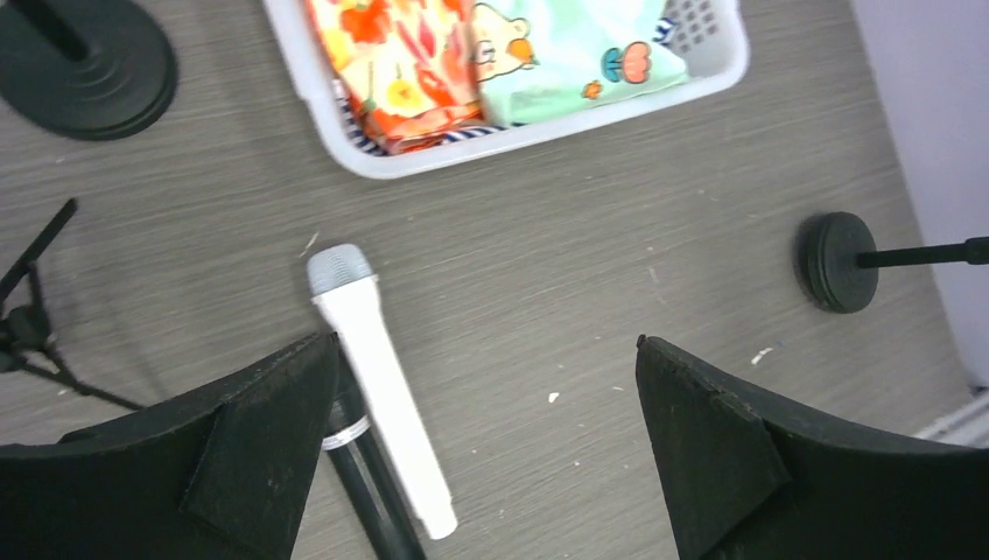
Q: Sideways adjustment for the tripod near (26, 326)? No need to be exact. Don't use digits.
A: Twenty-eight centimetres left
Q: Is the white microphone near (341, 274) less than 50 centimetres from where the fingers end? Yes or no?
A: Yes
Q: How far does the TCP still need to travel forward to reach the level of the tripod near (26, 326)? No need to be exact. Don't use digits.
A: Nine centimetres
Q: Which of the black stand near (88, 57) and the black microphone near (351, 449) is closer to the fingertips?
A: The black microphone
